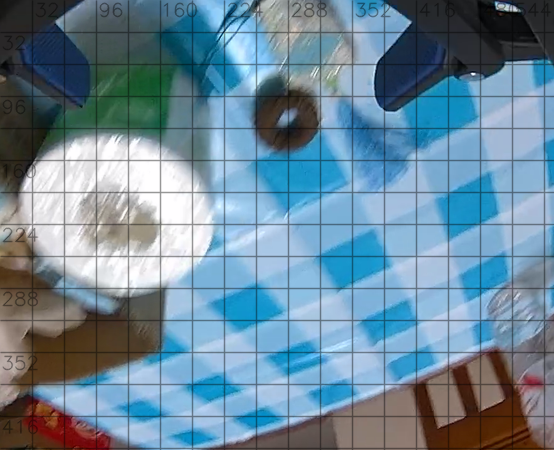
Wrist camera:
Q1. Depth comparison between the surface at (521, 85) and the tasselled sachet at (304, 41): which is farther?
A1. the surface at (521, 85)

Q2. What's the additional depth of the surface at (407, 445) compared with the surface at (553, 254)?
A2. 143.9 centimeters

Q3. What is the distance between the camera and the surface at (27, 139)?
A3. 25.2 centimeters

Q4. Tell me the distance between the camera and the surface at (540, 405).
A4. 37.7 centimeters

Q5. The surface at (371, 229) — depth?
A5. 38.8 centimeters

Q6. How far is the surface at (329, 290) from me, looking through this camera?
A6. 43.5 centimeters

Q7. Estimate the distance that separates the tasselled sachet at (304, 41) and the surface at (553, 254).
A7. 37.7 centimeters

